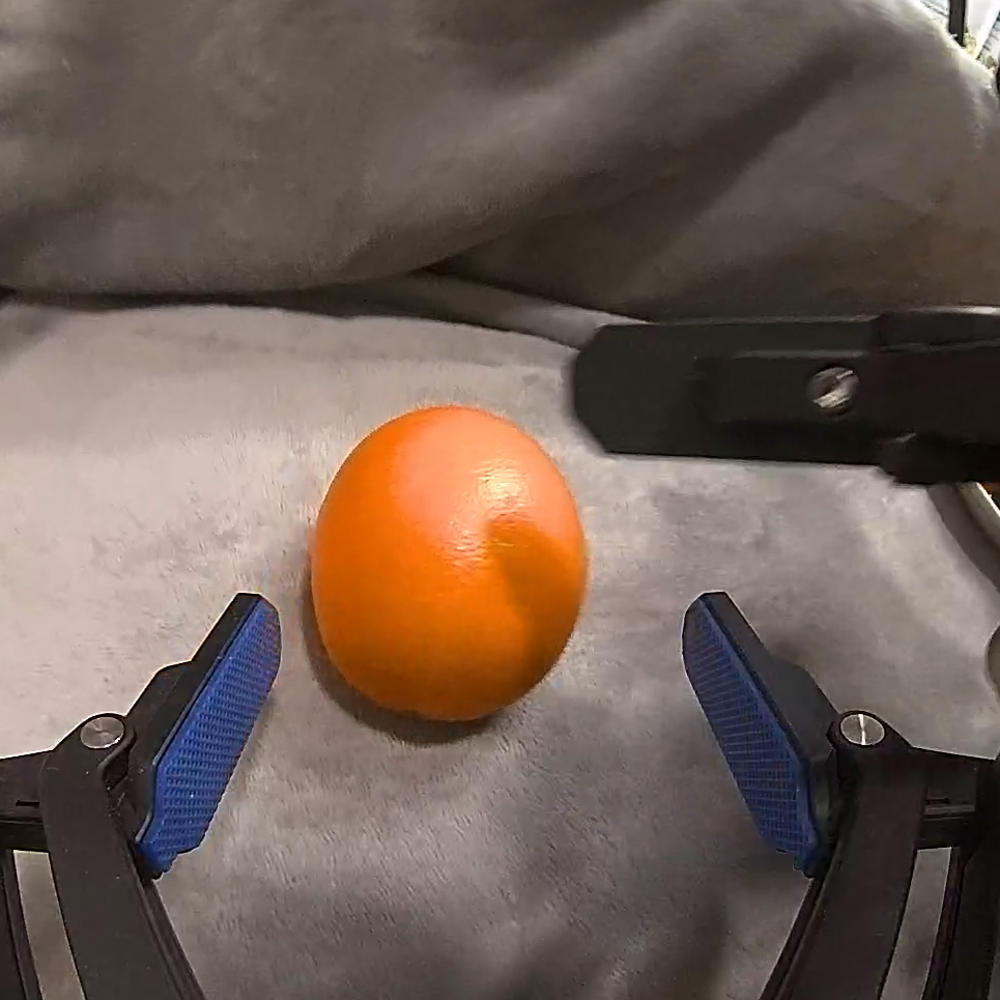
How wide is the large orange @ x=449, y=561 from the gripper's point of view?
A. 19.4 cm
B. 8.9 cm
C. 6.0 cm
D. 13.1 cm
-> C
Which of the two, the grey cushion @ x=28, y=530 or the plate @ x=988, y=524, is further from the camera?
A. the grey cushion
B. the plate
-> B
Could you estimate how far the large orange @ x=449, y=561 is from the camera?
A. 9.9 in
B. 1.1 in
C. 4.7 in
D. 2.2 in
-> C
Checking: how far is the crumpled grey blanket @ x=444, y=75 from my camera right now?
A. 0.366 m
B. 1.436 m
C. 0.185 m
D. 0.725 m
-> C
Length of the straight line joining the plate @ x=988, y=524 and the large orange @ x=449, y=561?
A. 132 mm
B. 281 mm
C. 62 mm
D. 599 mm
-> B
